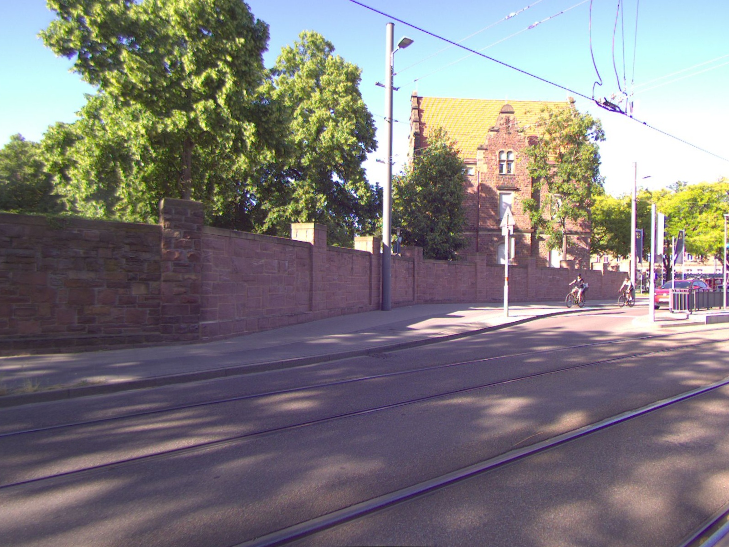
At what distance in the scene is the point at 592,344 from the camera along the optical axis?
33.6 ft

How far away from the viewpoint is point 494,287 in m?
25.2

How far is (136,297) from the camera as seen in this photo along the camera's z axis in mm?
8852

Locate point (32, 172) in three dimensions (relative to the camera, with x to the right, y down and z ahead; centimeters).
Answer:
(-4531, -1318, 6433)

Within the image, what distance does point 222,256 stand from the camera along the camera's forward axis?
32.6ft

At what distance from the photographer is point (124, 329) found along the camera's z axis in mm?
8712

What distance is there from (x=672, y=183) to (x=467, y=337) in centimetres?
5844

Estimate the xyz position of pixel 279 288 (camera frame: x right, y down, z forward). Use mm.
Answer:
(-2184, 373, 11845)

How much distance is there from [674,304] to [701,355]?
11118mm

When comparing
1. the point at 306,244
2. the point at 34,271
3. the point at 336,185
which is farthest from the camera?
the point at 336,185

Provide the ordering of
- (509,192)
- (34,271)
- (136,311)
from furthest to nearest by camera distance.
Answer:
1. (509,192)
2. (136,311)
3. (34,271)

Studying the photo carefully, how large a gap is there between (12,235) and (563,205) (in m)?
36.5

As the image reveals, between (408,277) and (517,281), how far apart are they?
9.11 m

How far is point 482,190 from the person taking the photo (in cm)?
4279

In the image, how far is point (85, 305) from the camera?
846 cm

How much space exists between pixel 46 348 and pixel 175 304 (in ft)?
7.01

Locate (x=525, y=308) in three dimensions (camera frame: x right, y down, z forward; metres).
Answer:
(6.95, 1.46, 19.03)

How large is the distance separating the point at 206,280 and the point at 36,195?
68856 millimetres

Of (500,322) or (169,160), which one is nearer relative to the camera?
(500,322)

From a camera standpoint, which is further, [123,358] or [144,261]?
[144,261]

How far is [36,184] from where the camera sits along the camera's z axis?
6144 centimetres

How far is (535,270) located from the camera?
90.7 ft

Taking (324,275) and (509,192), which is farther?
(509,192)
